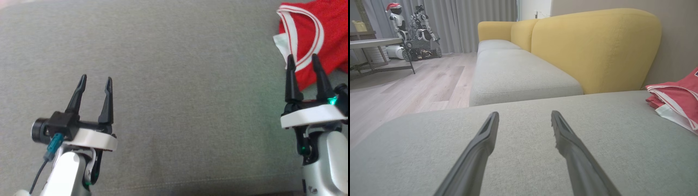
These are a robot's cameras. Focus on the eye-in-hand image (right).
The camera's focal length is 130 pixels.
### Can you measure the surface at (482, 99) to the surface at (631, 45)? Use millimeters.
681 millimeters

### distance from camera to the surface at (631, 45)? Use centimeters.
55.6 centimeters

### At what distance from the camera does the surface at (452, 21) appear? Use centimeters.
298.8 centimeters

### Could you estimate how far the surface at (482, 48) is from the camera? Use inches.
64.7 inches

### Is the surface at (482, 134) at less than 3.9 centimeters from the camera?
no

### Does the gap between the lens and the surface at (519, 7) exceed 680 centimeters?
no

